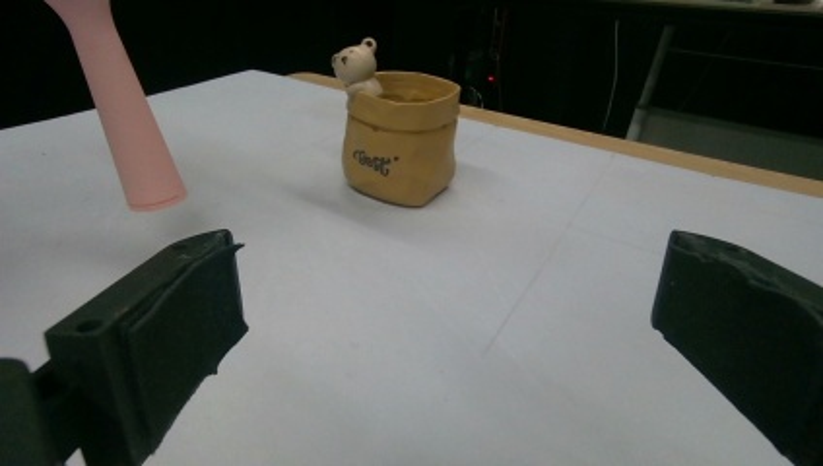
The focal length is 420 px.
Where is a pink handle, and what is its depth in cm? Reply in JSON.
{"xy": [146, 169], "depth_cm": 22.8}
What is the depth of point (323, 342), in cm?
20.1
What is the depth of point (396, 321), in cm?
21.3
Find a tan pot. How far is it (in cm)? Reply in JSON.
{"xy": [400, 123], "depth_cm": 26.8}
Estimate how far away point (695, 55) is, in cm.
136.3
